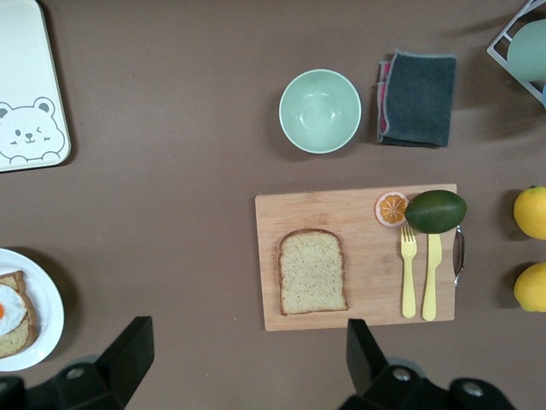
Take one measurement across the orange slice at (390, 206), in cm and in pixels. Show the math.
True size ≈ 5.6 cm
Edge pixels: (388, 225), (393, 192)
Size in the image = sqrt((393 - 388)^2 + (225 - 192)^2) = 33 px
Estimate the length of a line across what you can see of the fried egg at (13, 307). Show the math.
True size ≈ 6.9 cm
Edge pixels: (13, 289), (13, 329)
Size in the image = 329 - 289 = 40 px
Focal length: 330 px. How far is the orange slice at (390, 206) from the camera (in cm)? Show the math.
Distance from the camera = focal length * true size / size in the image = 330 * 5.6 / 33 = 56.0 cm
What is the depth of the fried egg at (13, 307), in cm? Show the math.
Distance from the camera = focal length * true size / size in the image = 330 * 6.9 / 40 = 56.9 cm
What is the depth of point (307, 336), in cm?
59.0
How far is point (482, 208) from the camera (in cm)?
54.6
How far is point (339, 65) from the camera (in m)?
0.520
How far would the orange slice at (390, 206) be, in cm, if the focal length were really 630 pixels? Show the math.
Distance from the camera = focal length * true size / size in the image = 630 * 5.6 / 33 = 106.9 cm
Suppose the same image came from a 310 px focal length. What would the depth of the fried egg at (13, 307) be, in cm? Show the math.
Distance from the camera = focal length * true size / size in the image = 310 * 6.9 / 40 = 53.5 cm
